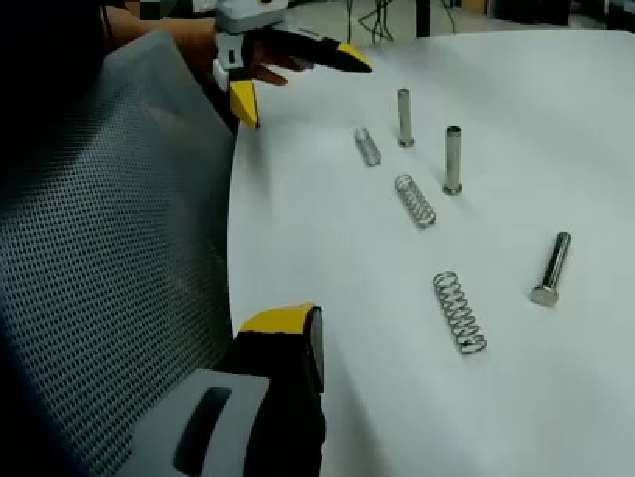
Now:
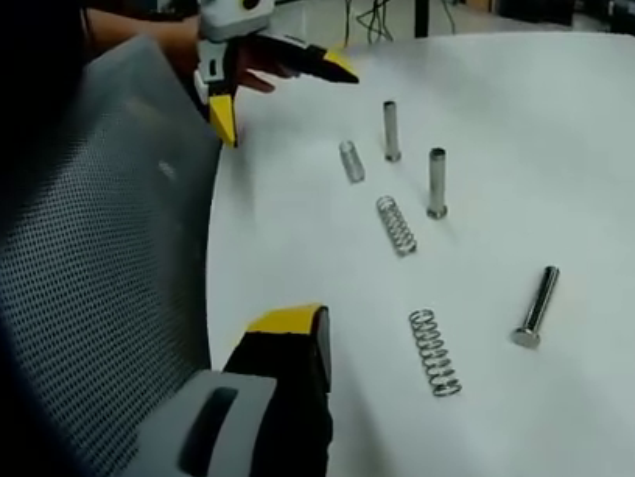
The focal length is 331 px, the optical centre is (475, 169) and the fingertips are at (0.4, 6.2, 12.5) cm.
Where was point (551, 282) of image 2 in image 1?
[564, 247]
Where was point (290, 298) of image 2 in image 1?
[308, 281]
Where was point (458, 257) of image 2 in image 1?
[475, 228]
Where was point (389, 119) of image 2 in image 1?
[403, 105]
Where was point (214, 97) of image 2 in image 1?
[235, 82]
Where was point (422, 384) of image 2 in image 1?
[448, 343]
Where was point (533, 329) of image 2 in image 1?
[551, 287]
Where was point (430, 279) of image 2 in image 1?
[450, 248]
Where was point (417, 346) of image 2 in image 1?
[442, 308]
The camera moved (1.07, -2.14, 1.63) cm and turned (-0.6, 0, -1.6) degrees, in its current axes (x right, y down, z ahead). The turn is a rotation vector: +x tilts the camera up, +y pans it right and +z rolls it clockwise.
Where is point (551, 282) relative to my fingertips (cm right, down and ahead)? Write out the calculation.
Same point in image 1: (564, 247)
Lens distortion: too large to triangulate
Estimated depth ≈ 20.4 cm
Right of the camera ≈ 5.0 cm
Down from the camera ≈ 7.4 cm
From the fingertips = (right, down, depth) − fingertips = (5.0, 7.4, 20.4) − (0.4, 6.2, 12.5) = (4.6, 1.2, 7.9) cm
Between the fingers? no
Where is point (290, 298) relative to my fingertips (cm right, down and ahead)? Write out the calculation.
Same point in image 1: (308, 281)
Lens distortion: too large to triangulate
Estimated depth ≈ 18.2 cm
Right of the camera ≈ -12.2 cm
Down from the camera ≈ 8.5 cm
From the fingertips = (right, down, depth) − fingertips = (-12.2, 8.5, 18.2) − (0.4, 6.2, 12.5) = (-12.6, 2.3, 5.7) cm
Between the fingers? no
